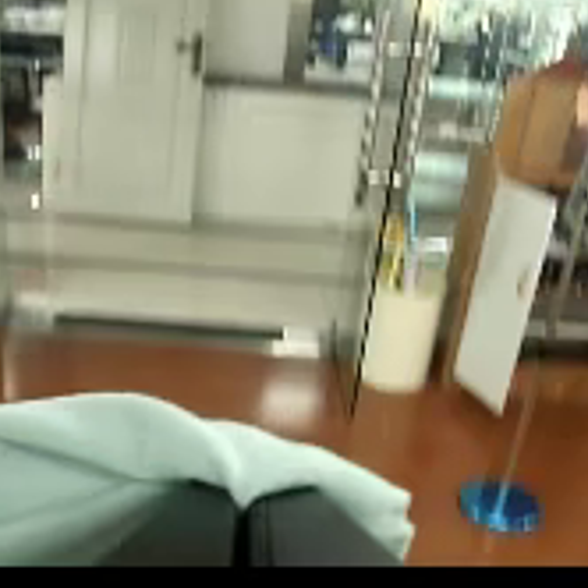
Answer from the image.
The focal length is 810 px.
Looking at this photo, is the surface at [136, 232] or the surface at [526, 540] farther from where the picture was taken?
=> the surface at [136, 232]
The surface at [30, 281] is how far from the camera?
=> roughly 272cm
distance from camera to the surface at [139, 278]?
=> roughly 274cm
How far is it from the surface at [292, 338] over to the surface at [136, 232]?
=> roughly 64cm
Give me the range from the camera to the surface at [100, 150].
=> roughly 247cm
Find out if the surface at [292, 338] is farther than 100cm from the camera
True or false?
=> true
quick q: the surface at [515, 111] under 490cm from the cam? True or false?
=> true
